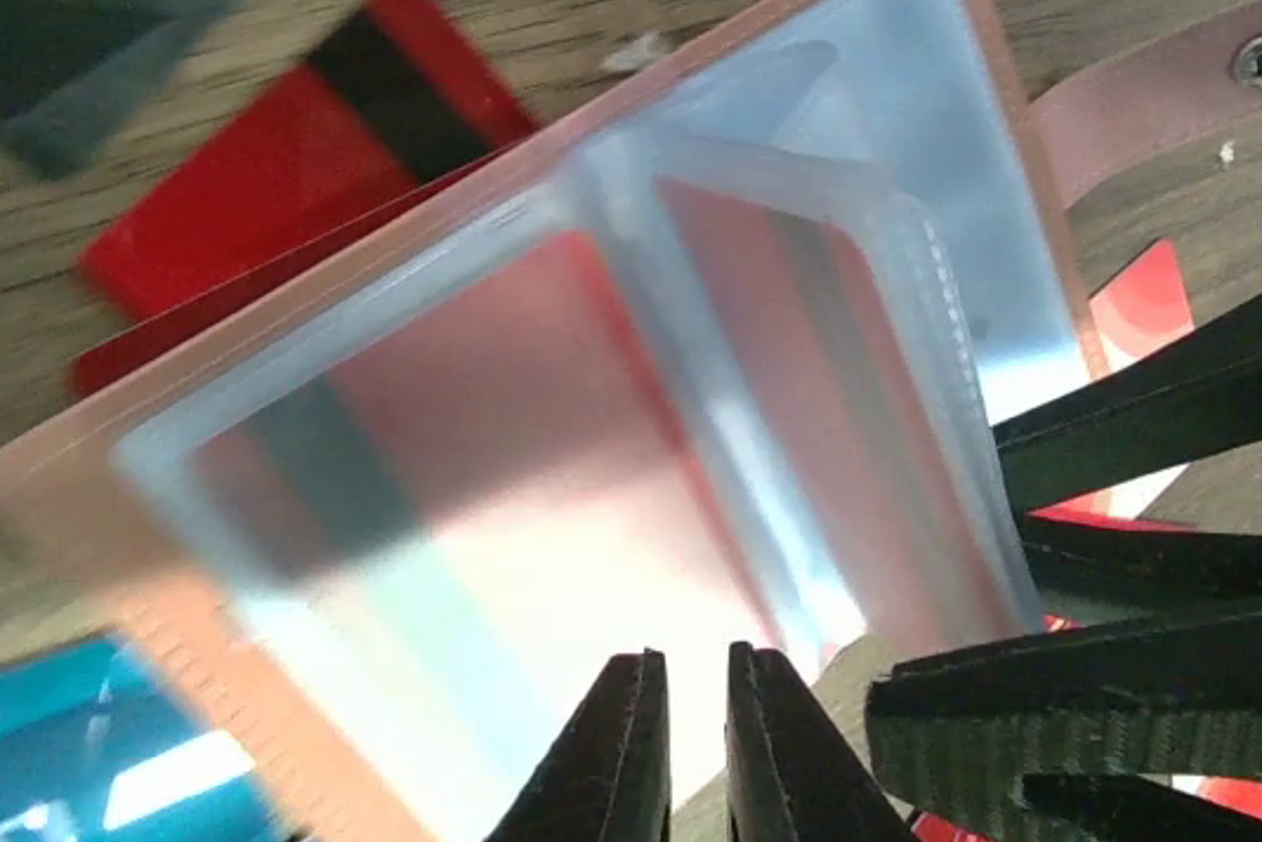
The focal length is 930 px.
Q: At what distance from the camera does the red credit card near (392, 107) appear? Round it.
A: About 12 centimeters.
